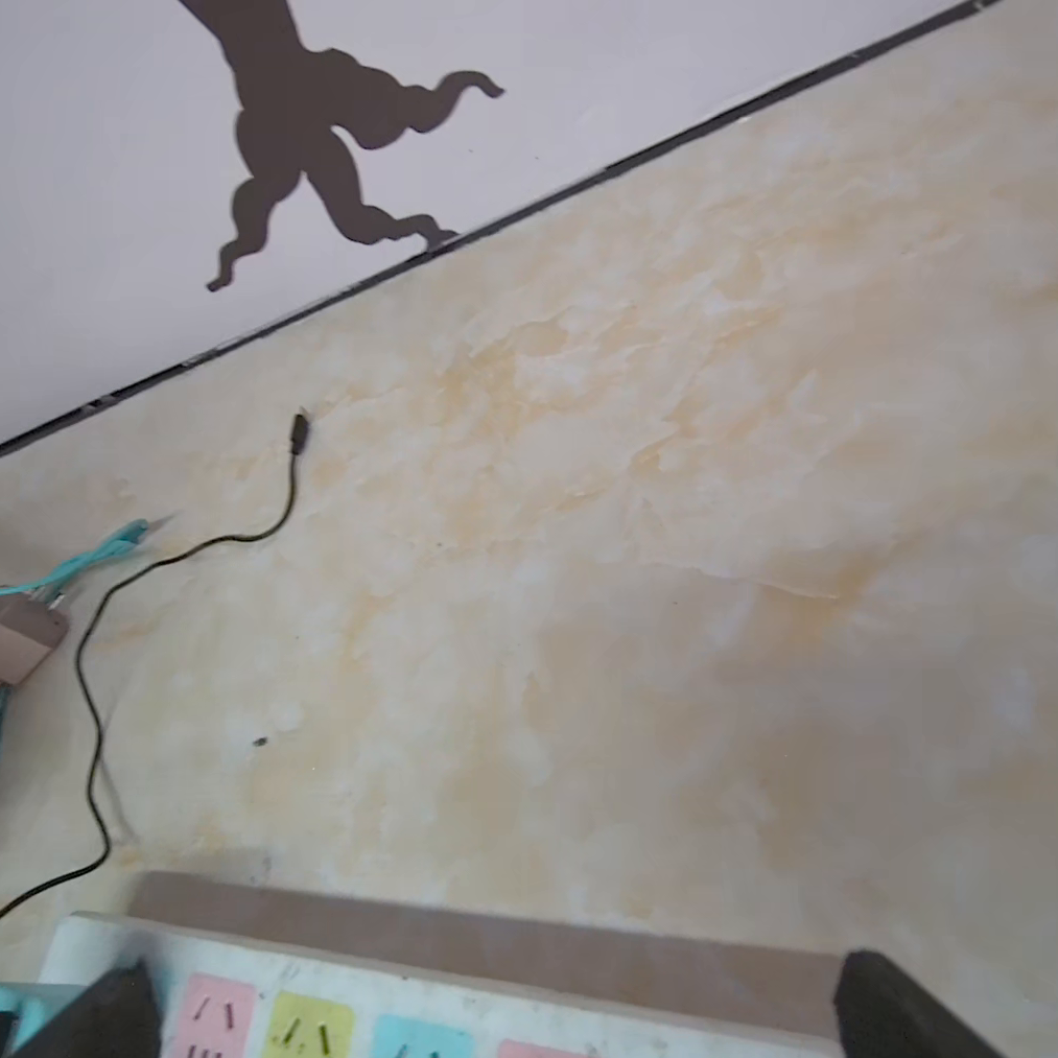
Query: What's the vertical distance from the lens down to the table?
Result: about 9.2 inches
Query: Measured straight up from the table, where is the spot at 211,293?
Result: about 0.7 inches
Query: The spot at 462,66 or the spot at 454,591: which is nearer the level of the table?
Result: the spot at 454,591
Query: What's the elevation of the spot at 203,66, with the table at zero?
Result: about 5.0 inches
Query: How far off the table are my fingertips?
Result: about 5.5 inches
